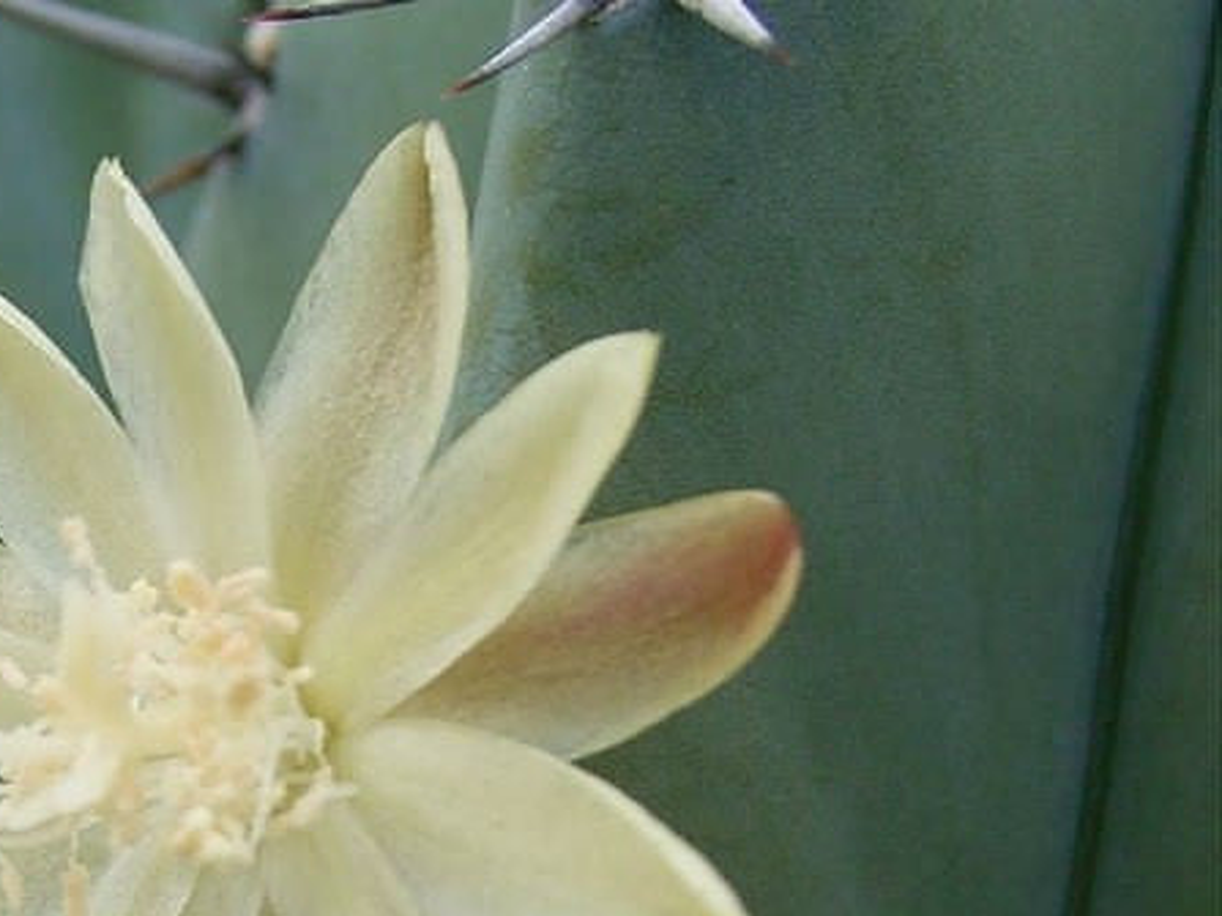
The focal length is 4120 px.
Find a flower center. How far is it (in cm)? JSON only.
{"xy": [151, 728], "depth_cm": 10.6}
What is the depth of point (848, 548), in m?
0.108
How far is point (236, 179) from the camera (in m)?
0.132
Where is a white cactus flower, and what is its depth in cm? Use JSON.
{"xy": [244, 739], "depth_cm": 10.6}
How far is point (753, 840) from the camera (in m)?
0.108
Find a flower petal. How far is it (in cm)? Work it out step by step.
Position in the image: (362, 365)
Opposite edges: (302, 600), (433, 124)
Apparent size = sqrt((433 - 302)^2 + (600 - 124)^2) = 494 px
True size ≈ 1.2 cm
Depth = focal length * true size / apparent size = 4120 * 1.2 / 494 = 10.0 cm
